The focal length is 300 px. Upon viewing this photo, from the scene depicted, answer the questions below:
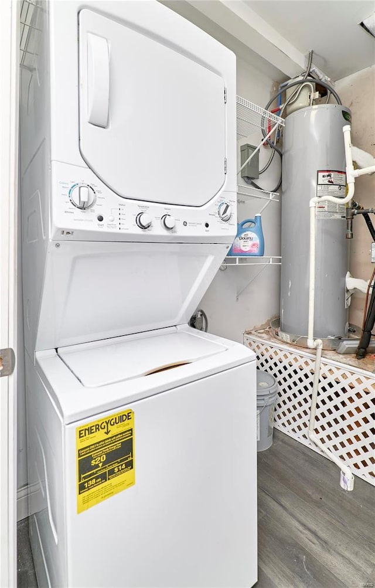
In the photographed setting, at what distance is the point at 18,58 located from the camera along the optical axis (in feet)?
2.99

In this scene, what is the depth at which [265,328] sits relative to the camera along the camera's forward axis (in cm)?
288

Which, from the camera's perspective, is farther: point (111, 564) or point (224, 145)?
point (224, 145)

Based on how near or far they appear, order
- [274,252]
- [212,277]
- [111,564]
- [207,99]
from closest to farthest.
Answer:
1. [111,564]
2. [207,99]
3. [212,277]
4. [274,252]

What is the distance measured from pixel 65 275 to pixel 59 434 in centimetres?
54

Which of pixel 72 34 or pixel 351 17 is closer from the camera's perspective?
pixel 72 34

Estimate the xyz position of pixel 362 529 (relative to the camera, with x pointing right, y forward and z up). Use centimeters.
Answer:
(94, 162, -126)

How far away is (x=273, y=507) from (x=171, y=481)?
3.64 feet

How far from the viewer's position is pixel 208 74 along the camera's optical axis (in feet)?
4.25

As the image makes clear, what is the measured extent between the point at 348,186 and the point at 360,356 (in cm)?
128

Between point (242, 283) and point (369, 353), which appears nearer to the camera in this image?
point (369, 353)

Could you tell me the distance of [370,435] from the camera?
192 centimetres

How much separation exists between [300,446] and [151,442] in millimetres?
1768

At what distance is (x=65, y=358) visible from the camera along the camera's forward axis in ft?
3.95

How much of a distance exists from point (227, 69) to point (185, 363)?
1.32 meters

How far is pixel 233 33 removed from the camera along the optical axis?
6.75ft

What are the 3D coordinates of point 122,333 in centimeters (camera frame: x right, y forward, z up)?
(-31, 145, -19)

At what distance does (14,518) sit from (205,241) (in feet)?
3.86

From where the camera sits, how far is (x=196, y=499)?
1.11m

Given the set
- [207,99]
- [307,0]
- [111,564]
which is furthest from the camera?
[307,0]

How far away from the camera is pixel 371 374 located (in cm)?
190

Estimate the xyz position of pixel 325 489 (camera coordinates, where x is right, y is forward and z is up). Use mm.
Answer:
(862, 1883, -1222)

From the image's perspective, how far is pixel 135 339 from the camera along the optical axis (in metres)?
1.47
